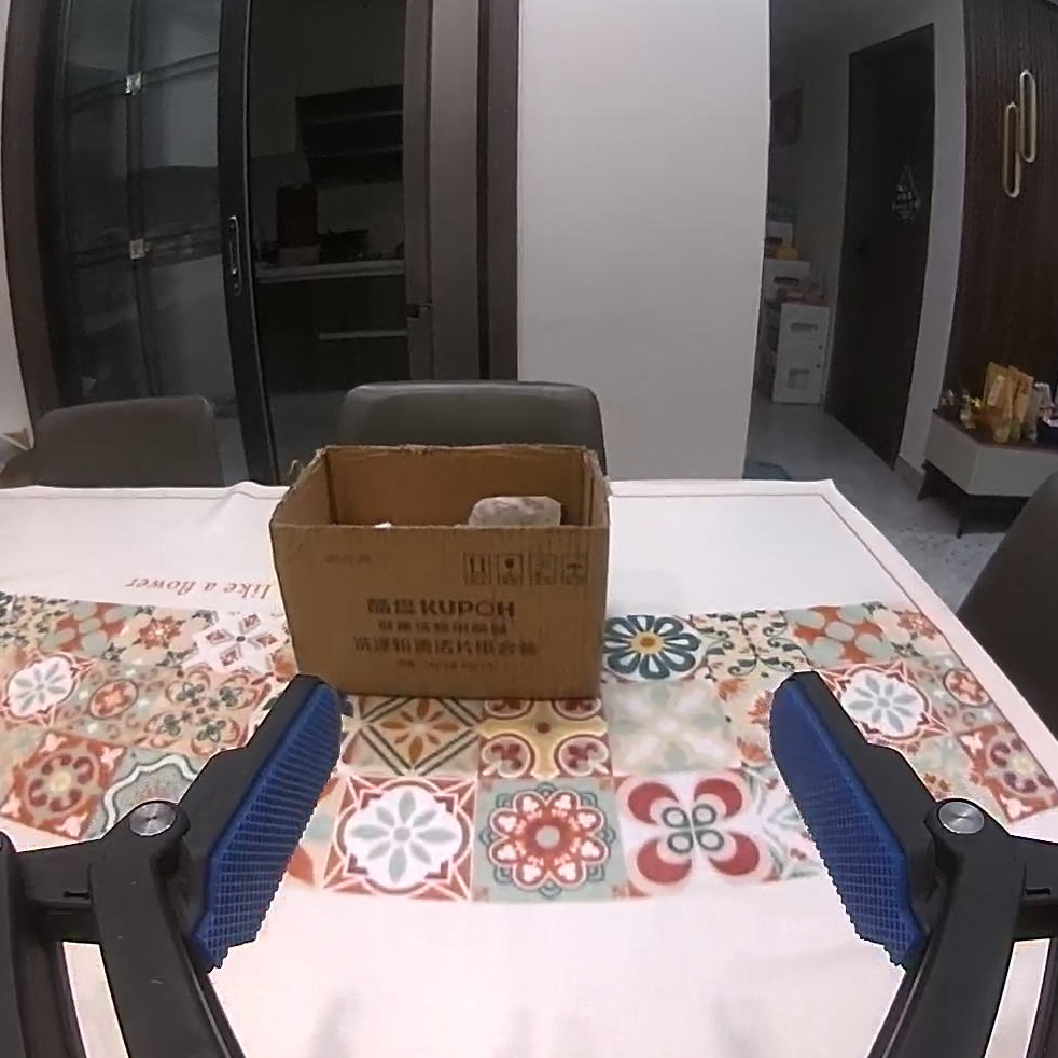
how wide would u say the brown cardboard box is
Tell me briefly. About 231 millimeters.
what depth is the brown cardboard box at
Answer in a sentence. The camera is 442 millimeters from the brown cardboard box.
